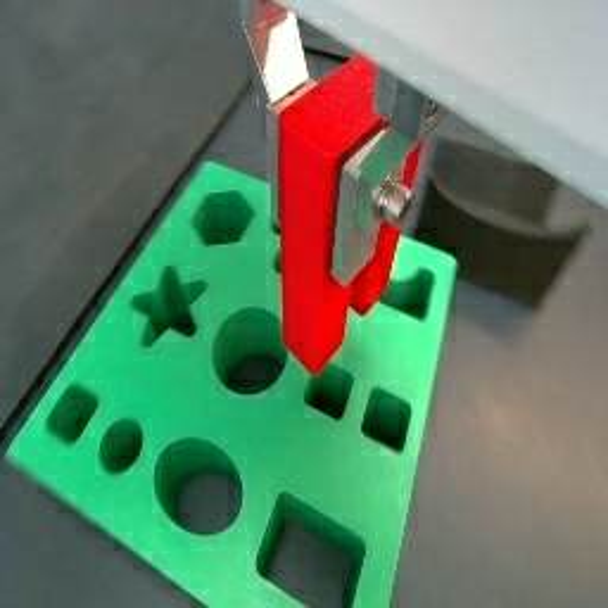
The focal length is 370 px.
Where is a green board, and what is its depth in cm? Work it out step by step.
Location: (165, 390)
Opposite edges: (87, 335), (414, 463)
Apparent span = sqrt((414 - 87)^2 + (463 - 335)^2) = 351 px
Real span ≈ 23.1 cm
Distance = focal length * real span / apparent span = 370 * 23.1 / 351 = 24.4 cm
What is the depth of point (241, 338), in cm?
29.2
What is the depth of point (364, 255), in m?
0.14
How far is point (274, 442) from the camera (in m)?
0.23
